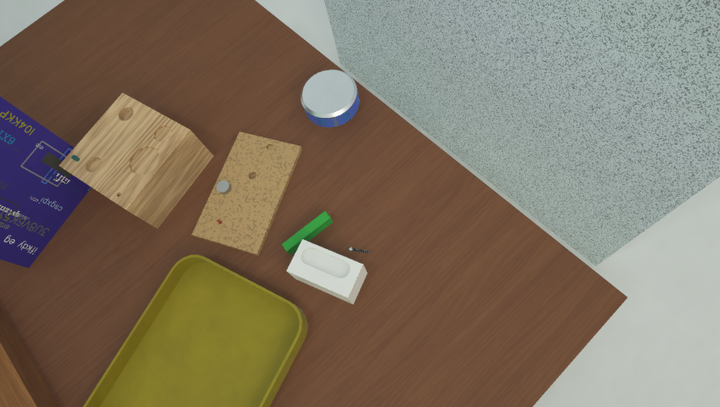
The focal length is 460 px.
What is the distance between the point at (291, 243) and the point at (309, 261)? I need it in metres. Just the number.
0.048

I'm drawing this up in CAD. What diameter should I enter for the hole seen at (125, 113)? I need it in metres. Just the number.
0.023

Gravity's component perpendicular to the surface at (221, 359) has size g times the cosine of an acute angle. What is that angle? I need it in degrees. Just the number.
0

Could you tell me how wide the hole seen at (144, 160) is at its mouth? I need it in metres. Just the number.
0.043

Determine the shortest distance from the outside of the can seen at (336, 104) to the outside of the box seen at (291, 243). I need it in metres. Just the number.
0.139

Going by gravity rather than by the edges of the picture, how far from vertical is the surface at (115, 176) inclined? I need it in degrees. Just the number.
90

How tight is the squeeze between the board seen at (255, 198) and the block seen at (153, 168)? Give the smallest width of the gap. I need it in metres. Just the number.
0.027

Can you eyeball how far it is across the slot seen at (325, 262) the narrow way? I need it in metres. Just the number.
0.022

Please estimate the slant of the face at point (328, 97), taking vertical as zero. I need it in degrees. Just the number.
90

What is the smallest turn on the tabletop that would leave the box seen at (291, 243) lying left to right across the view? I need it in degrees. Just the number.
38

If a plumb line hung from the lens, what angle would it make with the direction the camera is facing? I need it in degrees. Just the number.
23

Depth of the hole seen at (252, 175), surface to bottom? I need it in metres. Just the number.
0.006

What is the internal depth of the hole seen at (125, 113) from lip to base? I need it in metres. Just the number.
0.011

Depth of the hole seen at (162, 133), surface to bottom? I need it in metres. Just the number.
0.004

